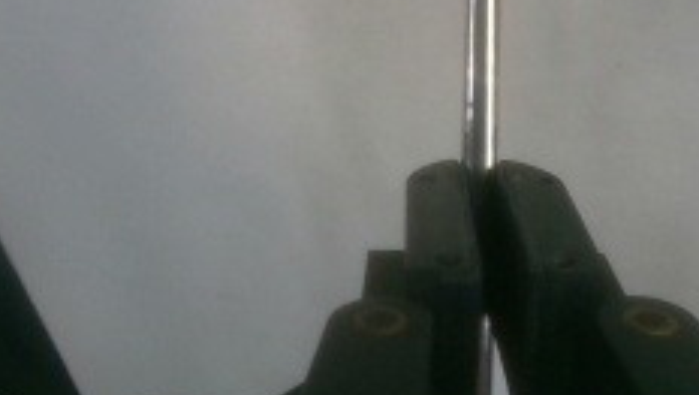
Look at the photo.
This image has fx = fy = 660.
What is the distance between the camera and point (134, 125) in cm? Digits only. 16.2
Checking: how far is point (266, 119) from my camera right now in cm? Digits only. 16.1
Checking: how far is point (82, 170) from my camera right now in cm? Digits only. 16.3
Estimate the distance from the camera to point (673, 125). (in cm) Digits only. 15.6
How far back from the lens is point (369, 16) in cm? Digits only. 15.8
